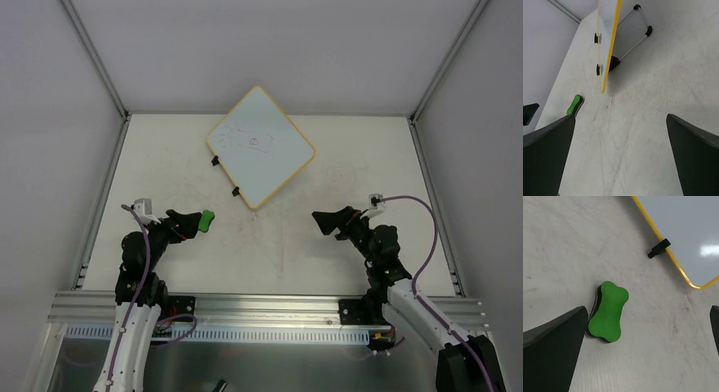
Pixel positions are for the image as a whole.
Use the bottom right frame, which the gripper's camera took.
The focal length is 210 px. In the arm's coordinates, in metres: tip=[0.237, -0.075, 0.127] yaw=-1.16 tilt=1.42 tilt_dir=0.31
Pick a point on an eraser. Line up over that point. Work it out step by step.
Eraser: pixel (607, 312)
Where the gripper would land: (588, 344)
Gap right in the image ≈ 0.010 m
Gap up in the image ≈ 0.036 m
Image right, in the arm's axes = (cos(yaw), sin(yaw)) = (cos(-1.16), sin(-1.16)) = (0.399, -0.917)
Image up, in the arm's axes = (-sin(yaw), cos(yaw)) = (0.917, 0.399)
Move = gap right · image right + gap up · image up = 0.010 · (0.399, -0.917) + 0.036 · (0.917, 0.399) = (0.037, 0.005) m
Target = tip + move = (0.237, -0.075) + (0.037, 0.005) = (0.274, -0.070) m
Distance to move = √(0.037² + 0.005²) = 0.037 m
Already lined up (within 0.02 m)? 0.037 ≥ 0.02, so no
